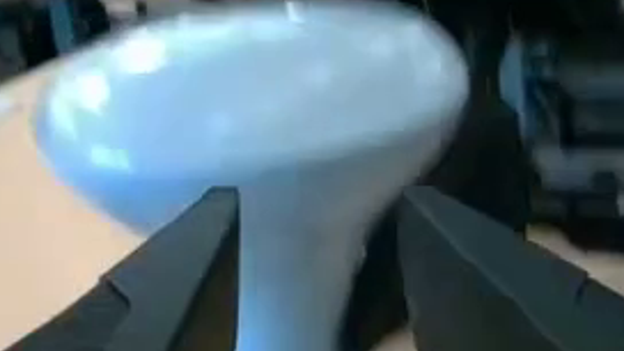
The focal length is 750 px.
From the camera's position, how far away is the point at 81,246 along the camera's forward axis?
2.603ft

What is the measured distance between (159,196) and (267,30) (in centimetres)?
5.2

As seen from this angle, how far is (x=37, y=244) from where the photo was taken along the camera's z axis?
811 millimetres

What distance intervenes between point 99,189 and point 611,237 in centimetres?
58.3

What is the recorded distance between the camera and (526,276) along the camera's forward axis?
0.079 metres

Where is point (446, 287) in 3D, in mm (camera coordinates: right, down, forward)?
(15, 13, 89)

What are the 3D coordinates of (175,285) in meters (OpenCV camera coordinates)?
(-0.013, 0.011, 0.073)

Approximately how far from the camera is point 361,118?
0.140 m

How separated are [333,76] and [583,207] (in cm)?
54.7

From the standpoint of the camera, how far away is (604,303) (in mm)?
73

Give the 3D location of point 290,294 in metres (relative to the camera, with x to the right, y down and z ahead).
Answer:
(-0.005, 0.025, 0.162)

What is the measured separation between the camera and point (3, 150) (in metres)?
1.080

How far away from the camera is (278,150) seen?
0.443ft

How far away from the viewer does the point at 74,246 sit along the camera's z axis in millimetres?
795

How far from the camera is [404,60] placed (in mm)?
156

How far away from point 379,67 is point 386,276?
59mm

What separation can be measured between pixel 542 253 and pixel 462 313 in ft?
0.036

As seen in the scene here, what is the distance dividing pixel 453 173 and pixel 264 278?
0.247ft
